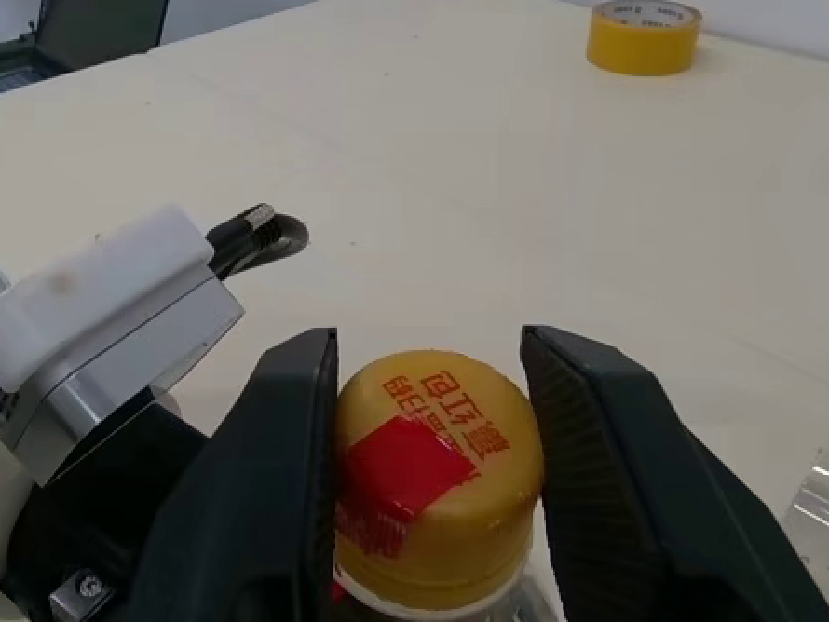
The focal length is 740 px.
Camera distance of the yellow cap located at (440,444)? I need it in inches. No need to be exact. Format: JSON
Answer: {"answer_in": 3}
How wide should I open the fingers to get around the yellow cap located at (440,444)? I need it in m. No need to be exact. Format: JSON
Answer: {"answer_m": 0.02}
